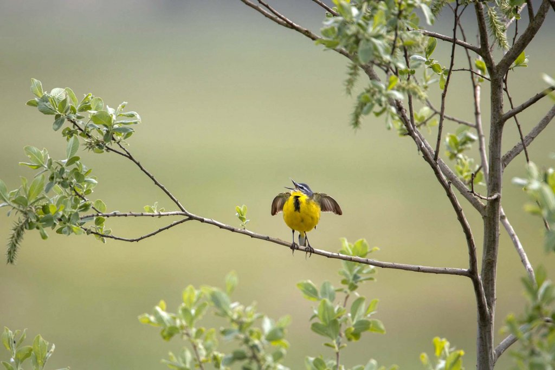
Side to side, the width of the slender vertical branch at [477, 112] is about 0.009 m.
